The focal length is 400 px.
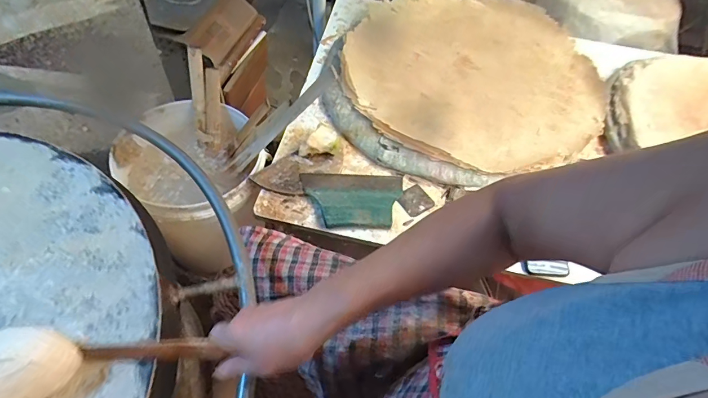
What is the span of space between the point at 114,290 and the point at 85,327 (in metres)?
0.044

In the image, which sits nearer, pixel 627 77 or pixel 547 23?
pixel 627 77

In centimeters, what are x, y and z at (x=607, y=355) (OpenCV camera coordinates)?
(13.1, 8.1, 20.7)

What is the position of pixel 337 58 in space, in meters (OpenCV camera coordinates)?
(-0.040, -0.339, 0.972)

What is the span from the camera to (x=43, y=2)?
0.733m

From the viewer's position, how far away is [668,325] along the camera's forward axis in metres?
0.193

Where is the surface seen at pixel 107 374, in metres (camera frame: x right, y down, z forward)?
(-0.247, 0.176, 0.404)

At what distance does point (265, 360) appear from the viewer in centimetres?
38.0

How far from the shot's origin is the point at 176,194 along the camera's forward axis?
828mm

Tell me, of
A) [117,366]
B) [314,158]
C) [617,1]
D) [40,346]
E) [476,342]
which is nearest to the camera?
[476,342]

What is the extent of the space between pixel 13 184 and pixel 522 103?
3.102ft

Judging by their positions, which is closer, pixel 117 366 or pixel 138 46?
pixel 117 366

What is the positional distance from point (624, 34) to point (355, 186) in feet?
4.713

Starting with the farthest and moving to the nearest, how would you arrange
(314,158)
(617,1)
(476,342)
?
(617,1) > (314,158) > (476,342)

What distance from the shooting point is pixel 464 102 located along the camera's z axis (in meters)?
0.937

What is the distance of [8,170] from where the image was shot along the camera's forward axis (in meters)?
0.520

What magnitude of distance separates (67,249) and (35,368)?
15.3cm

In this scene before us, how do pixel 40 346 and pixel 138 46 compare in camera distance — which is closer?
pixel 40 346

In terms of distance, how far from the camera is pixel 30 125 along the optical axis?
2.858 ft

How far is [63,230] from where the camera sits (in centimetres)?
48.3

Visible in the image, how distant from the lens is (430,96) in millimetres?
929

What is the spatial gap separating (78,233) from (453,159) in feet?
2.084

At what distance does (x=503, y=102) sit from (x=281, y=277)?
673mm
